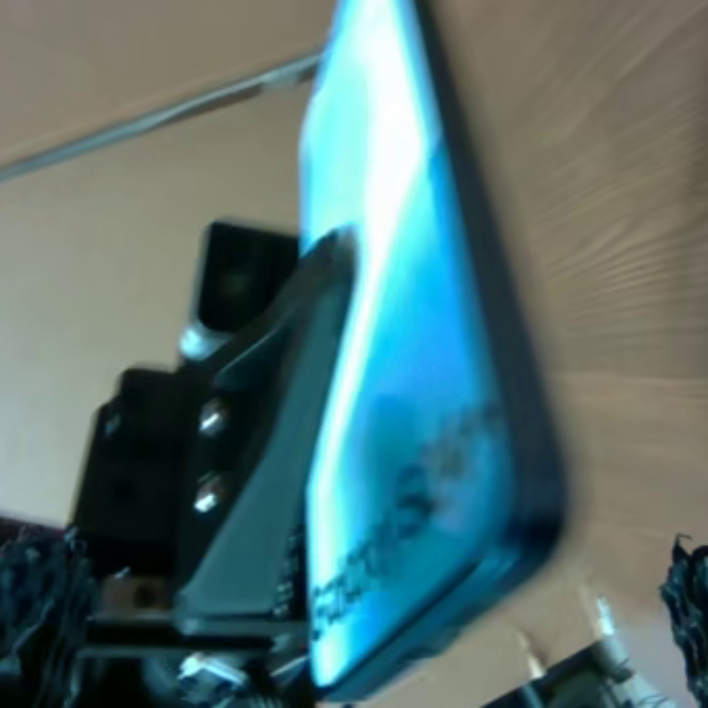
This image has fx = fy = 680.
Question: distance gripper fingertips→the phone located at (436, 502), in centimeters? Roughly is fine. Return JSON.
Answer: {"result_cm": 3}

